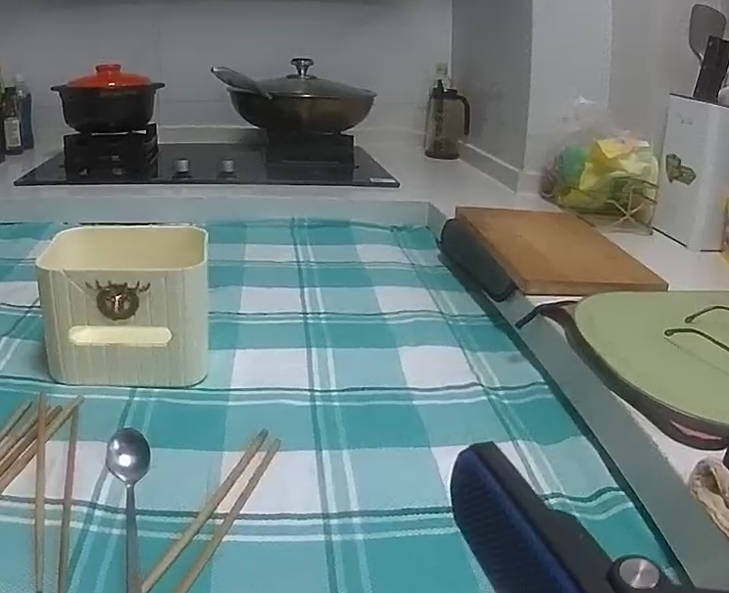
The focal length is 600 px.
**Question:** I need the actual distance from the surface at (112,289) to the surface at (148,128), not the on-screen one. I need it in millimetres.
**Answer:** around 875 mm

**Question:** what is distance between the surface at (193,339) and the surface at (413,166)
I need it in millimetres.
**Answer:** around 909 mm

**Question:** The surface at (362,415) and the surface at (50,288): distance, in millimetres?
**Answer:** around 309 mm

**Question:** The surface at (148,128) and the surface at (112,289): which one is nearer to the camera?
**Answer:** the surface at (112,289)

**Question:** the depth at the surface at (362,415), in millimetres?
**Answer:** around 552 mm

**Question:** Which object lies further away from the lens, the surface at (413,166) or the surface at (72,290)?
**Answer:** the surface at (413,166)

